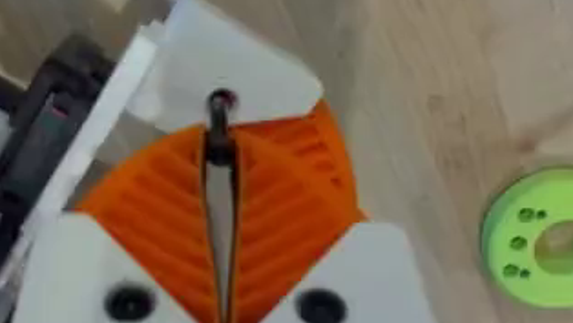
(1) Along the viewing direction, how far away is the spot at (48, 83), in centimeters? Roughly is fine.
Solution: The depth is 19 centimeters.
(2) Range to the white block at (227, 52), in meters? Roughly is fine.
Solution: That's 0.20 meters.
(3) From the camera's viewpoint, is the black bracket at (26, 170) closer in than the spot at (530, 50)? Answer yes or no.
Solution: Yes.
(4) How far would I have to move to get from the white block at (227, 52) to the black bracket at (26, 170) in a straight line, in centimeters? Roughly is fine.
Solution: Approximately 7 centimeters.
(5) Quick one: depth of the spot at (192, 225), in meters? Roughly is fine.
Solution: 0.17 meters.
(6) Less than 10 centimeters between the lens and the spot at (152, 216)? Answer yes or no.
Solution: No.
